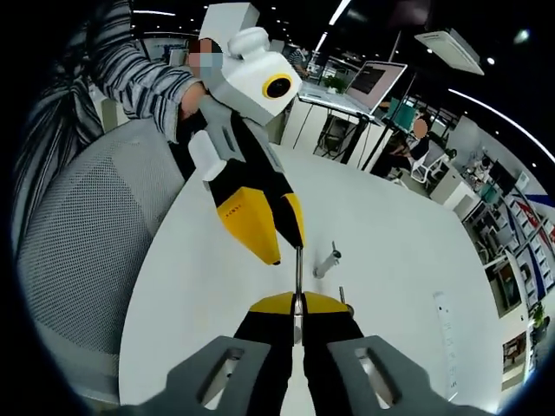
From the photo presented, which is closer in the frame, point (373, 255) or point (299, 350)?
point (299, 350)

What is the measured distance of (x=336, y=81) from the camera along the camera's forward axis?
2792 millimetres

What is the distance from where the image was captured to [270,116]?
0.17 metres

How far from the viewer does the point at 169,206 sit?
11.57 inches

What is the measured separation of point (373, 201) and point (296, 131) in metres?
1.74

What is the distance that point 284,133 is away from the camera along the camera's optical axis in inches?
78.54

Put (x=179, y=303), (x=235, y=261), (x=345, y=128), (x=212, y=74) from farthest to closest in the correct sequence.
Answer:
1. (x=345, y=128)
2. (x=235, y=261)
3. (x=179, y=303)
4. (x=212, y=74)

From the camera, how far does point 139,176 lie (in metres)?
0.23

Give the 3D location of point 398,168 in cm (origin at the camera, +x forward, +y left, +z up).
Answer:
(201.7, -141.1, 56.2)

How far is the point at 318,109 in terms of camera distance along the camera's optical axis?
1.73 metres

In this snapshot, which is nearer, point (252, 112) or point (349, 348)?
point (349, 348)

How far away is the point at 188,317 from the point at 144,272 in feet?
0.30

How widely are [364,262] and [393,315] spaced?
118mm

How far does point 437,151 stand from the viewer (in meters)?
1.72

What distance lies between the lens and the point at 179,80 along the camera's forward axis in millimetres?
118

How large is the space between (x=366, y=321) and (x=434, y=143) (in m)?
2.60

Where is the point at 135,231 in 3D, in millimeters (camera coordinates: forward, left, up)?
(219, 248, -32)
